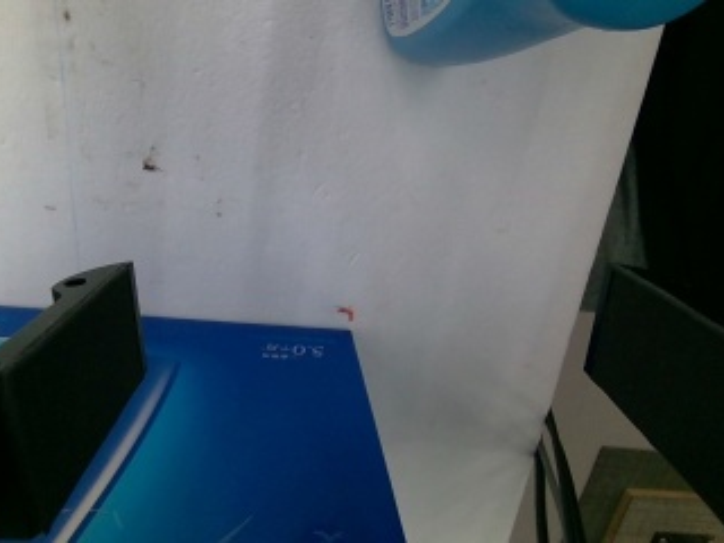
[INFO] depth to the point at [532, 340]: 31.8cm
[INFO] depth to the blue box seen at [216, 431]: 19.3cm
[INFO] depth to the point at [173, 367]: 22.8cm
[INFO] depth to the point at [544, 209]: 28.7cm
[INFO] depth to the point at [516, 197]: 28.3cm
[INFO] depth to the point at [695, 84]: 34.4cm
